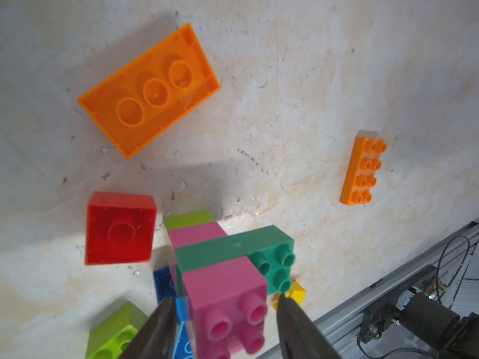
Question: Would packing the red brick seen at (120, 228) away shrink the tally of items left of the gripper in the camera's view? Return JSON.
Answer: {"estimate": "yes"}

Question: A horizontal scan of the image sees the red brick seen at (120, 228) before the pink brick seen at (223, 289). At which edge, left or right, does the scan finish? Return JSON.
Answer: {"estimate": "right"}

